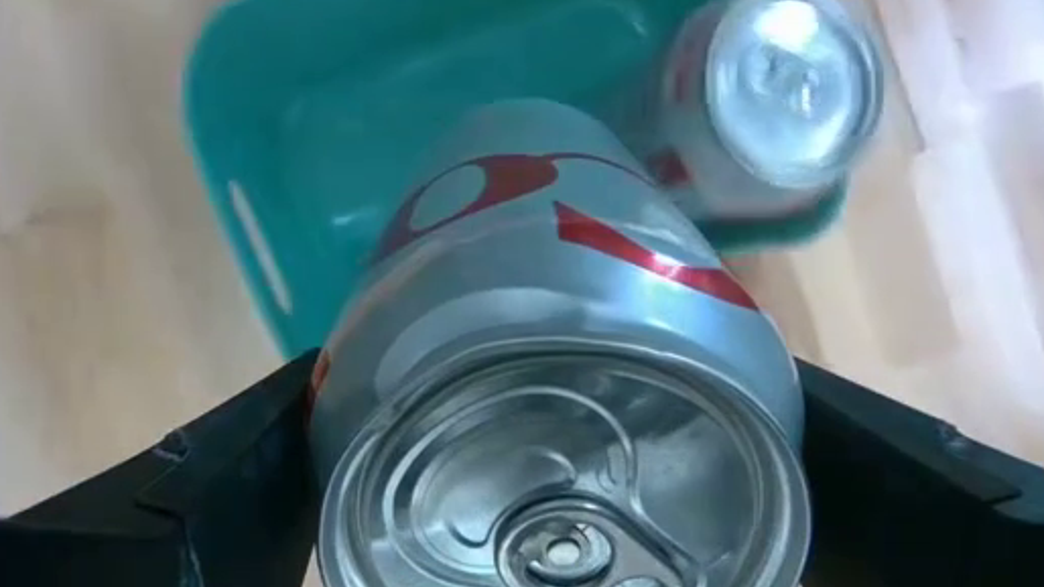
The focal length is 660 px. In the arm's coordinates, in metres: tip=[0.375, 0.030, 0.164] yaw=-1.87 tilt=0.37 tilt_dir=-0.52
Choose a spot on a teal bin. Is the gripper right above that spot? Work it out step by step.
Teal bin: pixel (354, 94)
Spot straight below the gripper: (556, 385)
Error right in the picture ≈ -0.055 m
Error up in the picture ≈ 0.093 m
Picture right, in the arm's axes = (cos(yaw), sin(yaw)) = (cos(-1.87), sin(-1.87)) = (-0.295, -0.956)
Picture up, in the arm's axes = (-sin(yaw), cos(yaw)) = (0.956, -0.295)
Move = error right × picture right + error up × picture up = -0.055 × (-0.295, -0.956) + 0.093 × (0.956, -0.295) = (0.105, 0.025) m
Target = tip + move = (0.375, 0.030) + (0.105, 0.025) = (0.480, 0.055) m
Distance to move = √(0.105² + 0.025²) = 0.108 m
Lined up (within 0.02 m)? 0.108 ≥ 0.02, so no
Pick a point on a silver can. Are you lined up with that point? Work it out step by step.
Silver can: pixel (555, 419)
Spot straight below the gripper: (556, 385)
Error right in the picture ≈ -0.008 m
Error up in the picture ≈ 0.004 m
Picture right, in the arm's axes = (cos(yaw), sin(yaw)) = (cos(-1.87), sin(-1.87)) = (-0.295, -0.956)
Picture up, in the arm's axes = (-sin(yaw), cos(yaw)) = (0.956, -0.295)
Move = error right × picture right + error up × picture up = -0.008 × (-0.295, -0.956) + 0.004 × (0.956, -0.295) = (0.006, 0.006) m
Target = tip + move = (0.375, 0.030) + (0.006, 0.006) = (0.381, 0.036) m
Distance to move = √(0.006² + 0.006²) = 0.008 m
Lined up (within 0.02 m)? 0.008 < 0.02, so yes
